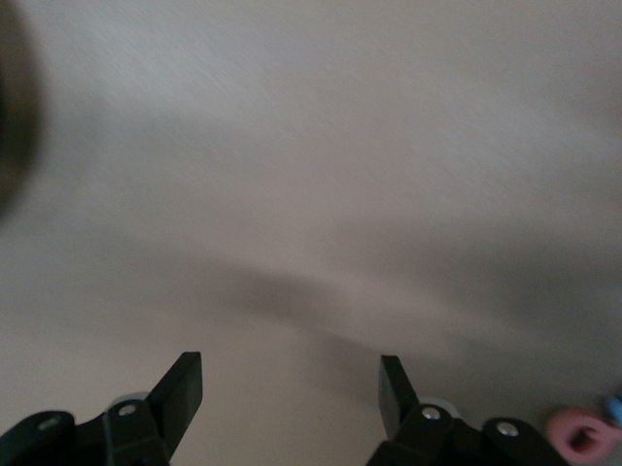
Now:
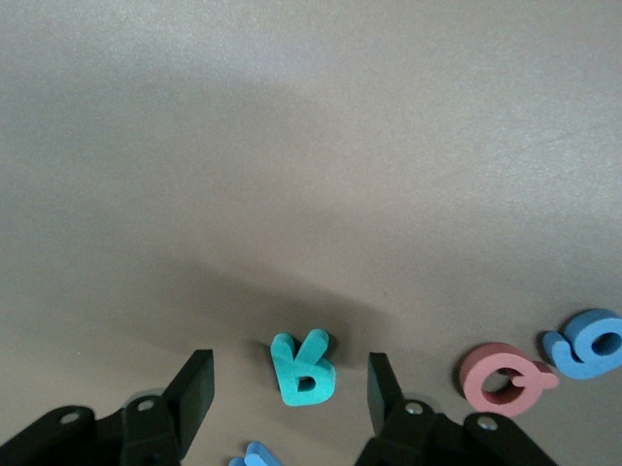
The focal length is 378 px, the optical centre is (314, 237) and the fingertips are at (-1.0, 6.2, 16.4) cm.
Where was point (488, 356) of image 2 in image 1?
[569, 417]
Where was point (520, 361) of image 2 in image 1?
[593, 421]
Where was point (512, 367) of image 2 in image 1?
[588, 425]
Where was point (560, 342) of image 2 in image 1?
[617, 405]
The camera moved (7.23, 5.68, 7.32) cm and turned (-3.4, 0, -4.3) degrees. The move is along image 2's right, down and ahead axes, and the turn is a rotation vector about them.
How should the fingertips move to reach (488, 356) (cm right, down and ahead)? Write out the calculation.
Same point in image 1: (569, 417)
Lens distortion: small
Corrected for the turn = (569, 417) rotated by (3.4, 0, 4.3) degrees = (549, 408)
Parallax in x = 549 − 488 = 61 px
Pixels from centre = 549 − 314 = 235 px
Depth = (focal length × move right − pixels from centre × move ahead) / parallax = (378 × 7.23 − 235 × 7.32) / 61 = (2732.94 − 1720.2) / 61 = 1012.74 / 61 = 16.6 cm
Right of the camera = (x − centre x) × depth / focal length = (488 − 314) × 16.6 / 378 = 7.6 cm
Down from the camera = (y − centre y) × depth / focal length = (356 − 237) × 16.6 / 378 = 5.2 cm
Offset = (right, down, depth) − fingertips = (7.6, 5.2, 16.6) − (-1.0, 6.2, 16.4) = (8.6, -1.0, 0.2) cm
Would closing now pinch that exact spot? no
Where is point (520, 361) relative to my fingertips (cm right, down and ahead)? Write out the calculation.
Same point in image 1: (593, 421)
Lens distortion: small
Corrected for the turn = (593, 421) rotated by (3.4, 0, 4.3) degrees = (572, 414)
Parallax in y = 414 − 361 = 53 px
Pixels from centre = 414 − 237 = 177 px
Depth = (focal length × move down − pixels from centre × move ahead) / parallax = (378 × 5.68 − 177 × 7.32) / 53 = (2147.04 − 1295.64) / 53 = 851.4 / 53 = 16.1 cm
Right of the camera = (x − centre x) × depth / focal length = (520 − 314) × 16.1 / 378 = 8.8 cm
Down from the camera = (y − centre y) × depth / focal length = (361 − 237) × 16.1 / 378 = 5.3 cm
Offset = (right, down, depth) − fingertips = (8.8, 5.3, 16.1) − (-1.0, 6.2, 16.4) = (9.8, -0.9, -0.3) cm
Would closing now pinch that exact spot? no
